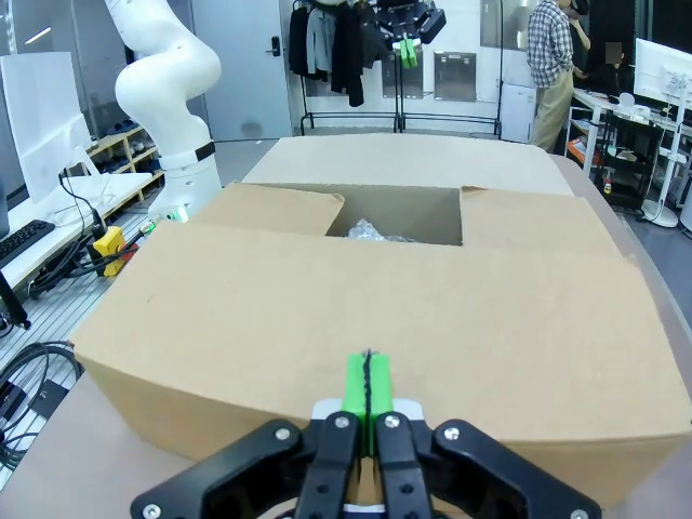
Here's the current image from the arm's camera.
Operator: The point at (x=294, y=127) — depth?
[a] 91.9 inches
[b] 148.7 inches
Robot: [b]
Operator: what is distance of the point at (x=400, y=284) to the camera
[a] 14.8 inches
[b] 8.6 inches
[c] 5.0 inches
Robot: [b]
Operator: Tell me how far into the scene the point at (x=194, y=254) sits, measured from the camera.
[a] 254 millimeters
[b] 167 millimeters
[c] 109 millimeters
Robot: [a]
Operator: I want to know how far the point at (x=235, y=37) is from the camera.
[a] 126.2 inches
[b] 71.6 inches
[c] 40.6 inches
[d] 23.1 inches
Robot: [a]
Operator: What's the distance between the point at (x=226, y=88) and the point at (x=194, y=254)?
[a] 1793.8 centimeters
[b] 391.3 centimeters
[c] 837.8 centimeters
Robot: [b]
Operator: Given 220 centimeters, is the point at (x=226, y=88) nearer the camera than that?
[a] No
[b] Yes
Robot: [a]
